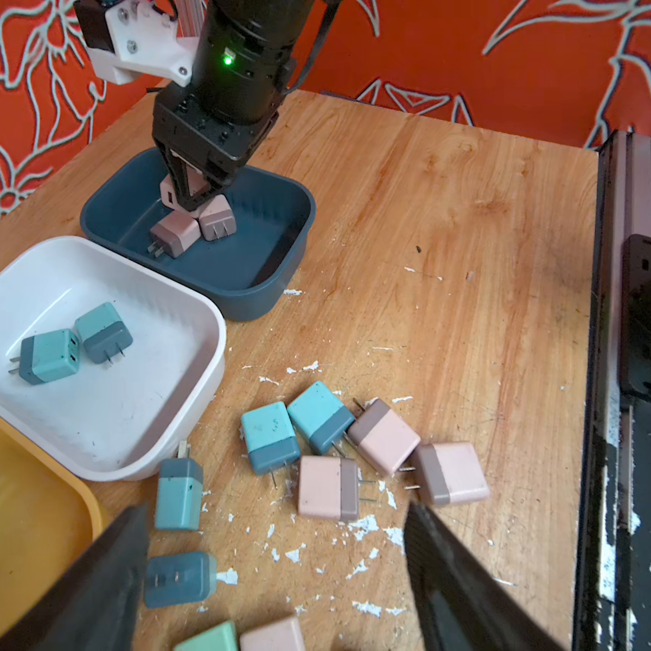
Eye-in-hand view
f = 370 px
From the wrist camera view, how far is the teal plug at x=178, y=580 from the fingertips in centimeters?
18.9
